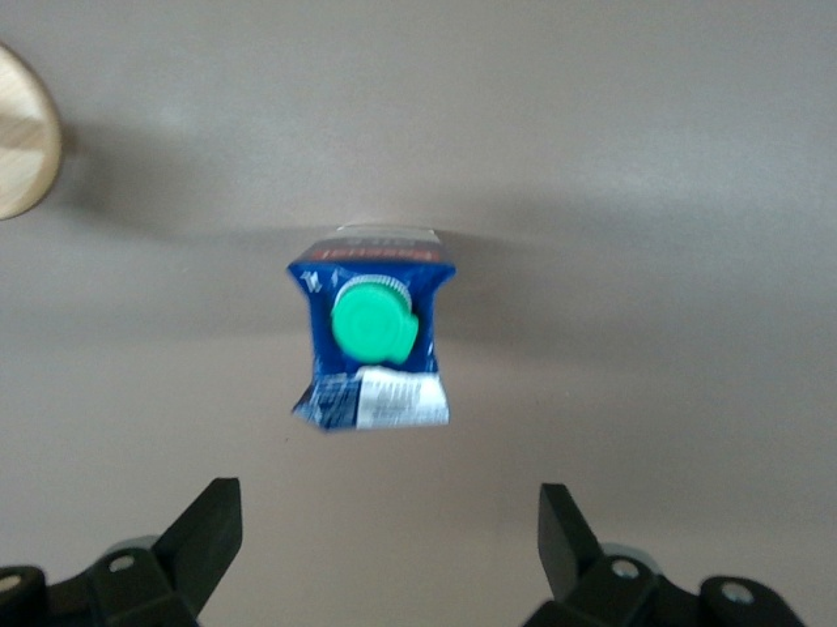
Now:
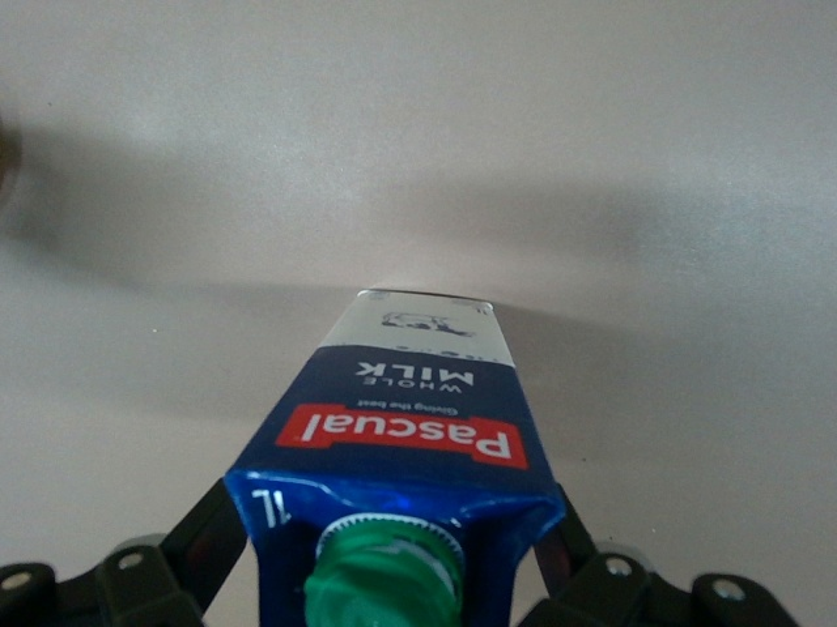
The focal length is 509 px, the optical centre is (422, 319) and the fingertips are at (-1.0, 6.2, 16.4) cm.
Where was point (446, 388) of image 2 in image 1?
[398, 245]
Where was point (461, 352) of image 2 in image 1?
[407, 237]
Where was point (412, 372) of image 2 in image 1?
[378, 242]
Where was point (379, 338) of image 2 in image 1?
[356, 237]
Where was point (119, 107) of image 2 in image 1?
[150, 103]
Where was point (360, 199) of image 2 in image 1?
[333, 160]
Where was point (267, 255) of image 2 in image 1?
[266, 205]
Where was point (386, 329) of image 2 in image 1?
[360, 235]
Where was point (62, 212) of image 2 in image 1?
[109, 184]
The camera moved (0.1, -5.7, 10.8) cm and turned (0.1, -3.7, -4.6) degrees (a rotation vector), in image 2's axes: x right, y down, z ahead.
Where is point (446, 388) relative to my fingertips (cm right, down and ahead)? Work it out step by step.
In image 1: (398, 245)
Lens distortion: small
Corrected for the turn = (398, 245) rotated by (-0.1, 3.7, 4.6) degrees = (437, 246)
Shift in y = 246 - 388 = -142 px
Pixels from centre = 246 - 319 = -73 px
Depth = (focal length * move down - pixels from centre * move ahead) / shift = (509 * (-5.7) - (-73) * 10.8) / (-142) = (-2901.3 - (-788.4)) / (-142) = -2112.9 / (-142) = 14.9 cm
Right of the camera = (x - centre x) * depth / focal length = (446 - 422) * 14.9 / 509 = 0.7 cm
Down from the camera = (y - centre y) * depth / focal length = (388 - 319) * 14.9 / 509 = 2.0 cm
Offset = (right, down, depth) - fingertips = (0.7, 2.0, 14.9) - (-1.0, 6.2, 16.4) = (1.7, -4.2, -1.5) cm
Is that point where the fingertips would close? no
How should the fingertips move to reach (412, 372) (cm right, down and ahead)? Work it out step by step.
In image 1: (378, 242)
Lens distortion: small
Corrected for the turn = (378, 242) rotated by (-0.1, 3.7, 4.6) degrees = (417, 241)
Shift in y = 241 - 372 = -131 px
Pixels from centre = 241 - 319 = -78 px
Depth = (focal length * move down - pixels from centre * move ahead) / shift = (509 * (-5.7) - (-78) * 10.8) / (-131) = (-2901.3 - (-842.4)) / (-131) = -2058.9 / (-131) = 15.7 cm
Right of the camera = (x - centre x) * depth / focal length = (412 - 422) * 15.7 / 509 = -0.3 cm
Down from the camera = (y - centre y) * depth / focal length = (372 - 319) * 15.7 / 509 = 1.6 cm
Offset = (right, down, depth) - fingertips = (-0.3, 1.6, 15.7) - (-1.0, 6.2, 16.4) = (0.7, -4.6, -0.7) cm
Is that point where the fingertips would close? no
